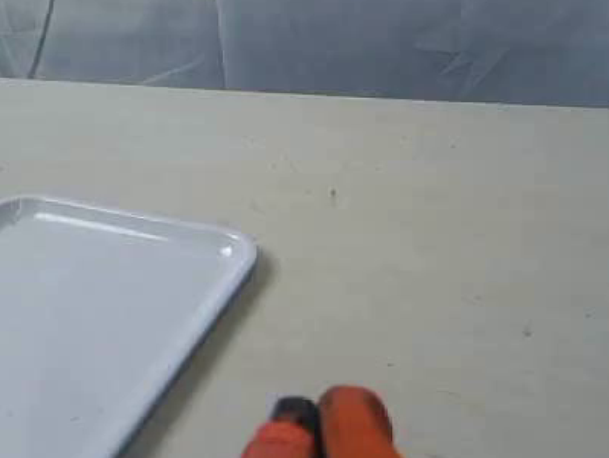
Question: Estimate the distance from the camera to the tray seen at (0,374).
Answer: 38.7cm

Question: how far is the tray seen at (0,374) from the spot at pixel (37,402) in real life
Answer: 3.2cm

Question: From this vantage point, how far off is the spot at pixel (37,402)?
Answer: 37.0cm

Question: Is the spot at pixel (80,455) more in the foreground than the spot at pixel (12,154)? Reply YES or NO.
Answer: YES

